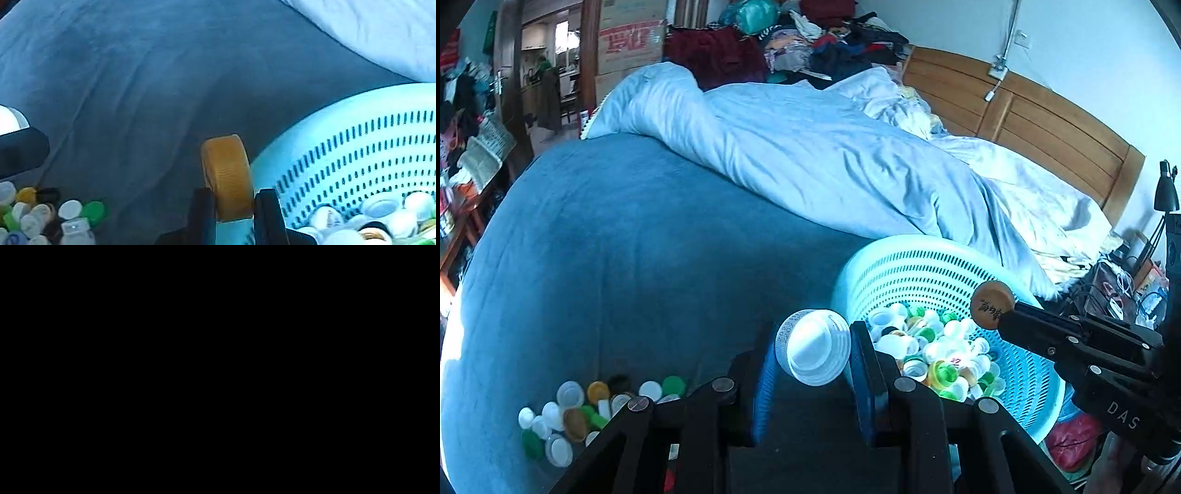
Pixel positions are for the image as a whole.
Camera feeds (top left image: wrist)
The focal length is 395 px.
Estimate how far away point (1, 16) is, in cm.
155.1
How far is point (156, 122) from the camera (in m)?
0.529
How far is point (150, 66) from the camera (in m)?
0.644
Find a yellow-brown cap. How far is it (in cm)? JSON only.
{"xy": [228, 178], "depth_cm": 12.1}
